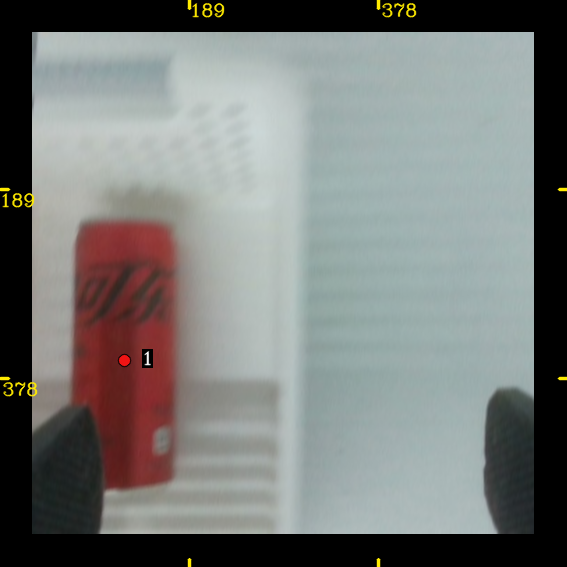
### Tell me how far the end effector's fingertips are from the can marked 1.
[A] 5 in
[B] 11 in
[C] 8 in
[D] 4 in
[C]

